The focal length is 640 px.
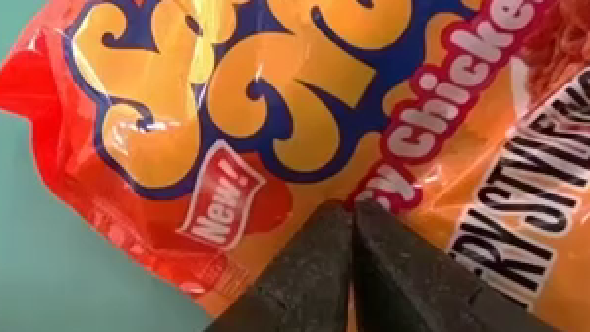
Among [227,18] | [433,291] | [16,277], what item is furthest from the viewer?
[16,277]

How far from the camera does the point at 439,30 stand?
8.9cm

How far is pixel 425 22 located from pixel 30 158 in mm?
86

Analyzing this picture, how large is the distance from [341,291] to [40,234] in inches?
2.87

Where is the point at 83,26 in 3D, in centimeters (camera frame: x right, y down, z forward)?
(-3.6, -2.4, 10.7)

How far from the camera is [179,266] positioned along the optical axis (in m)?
0.106

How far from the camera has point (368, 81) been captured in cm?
9.2

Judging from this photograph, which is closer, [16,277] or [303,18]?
[303,18]

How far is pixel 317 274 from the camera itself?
78mm

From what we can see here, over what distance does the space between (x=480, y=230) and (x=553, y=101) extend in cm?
2.2

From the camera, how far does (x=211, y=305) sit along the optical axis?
10.6 cm

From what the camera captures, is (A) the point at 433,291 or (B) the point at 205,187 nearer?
(A) the point at 433,291

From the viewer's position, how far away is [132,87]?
0.336 ft

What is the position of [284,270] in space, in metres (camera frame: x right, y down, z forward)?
(-0.001, 0.013, 0.080)

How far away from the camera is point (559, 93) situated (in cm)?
9.2

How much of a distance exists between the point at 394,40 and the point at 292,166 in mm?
24

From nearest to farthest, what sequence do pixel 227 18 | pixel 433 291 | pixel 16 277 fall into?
1. pixel 433 291
2. pixel 227 18
3. pixel 16 277

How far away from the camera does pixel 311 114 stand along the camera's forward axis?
3.71 inches

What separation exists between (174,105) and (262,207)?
21 millimetres

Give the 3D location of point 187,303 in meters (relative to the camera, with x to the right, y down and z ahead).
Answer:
(-0.019, 0.024, 0.112)

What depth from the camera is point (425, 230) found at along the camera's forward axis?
0.316ft

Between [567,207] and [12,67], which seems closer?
[567,207]

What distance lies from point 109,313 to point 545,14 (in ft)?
0.286
